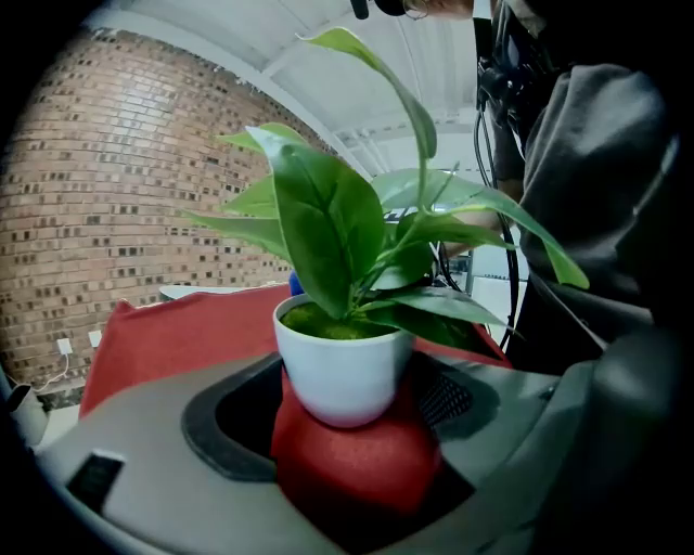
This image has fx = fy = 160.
shallower of the surface at (242,190) and the surface at (201,234) ... The surface at (201,234).
distance between the surface at (201,234) and the surface at (242,190) ... 0.543 m.
